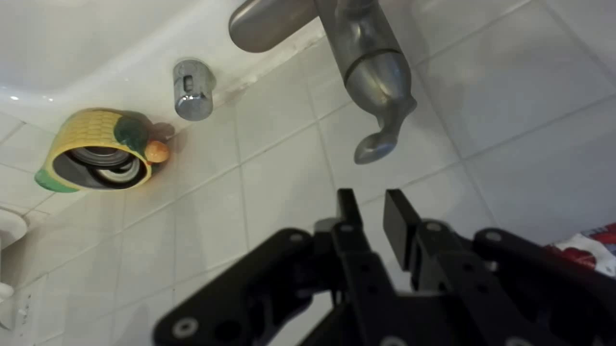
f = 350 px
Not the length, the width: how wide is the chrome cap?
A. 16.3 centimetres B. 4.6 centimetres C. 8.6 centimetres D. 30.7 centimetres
B
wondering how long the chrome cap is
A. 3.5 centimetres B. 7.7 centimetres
B
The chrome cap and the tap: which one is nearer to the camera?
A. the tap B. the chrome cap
A
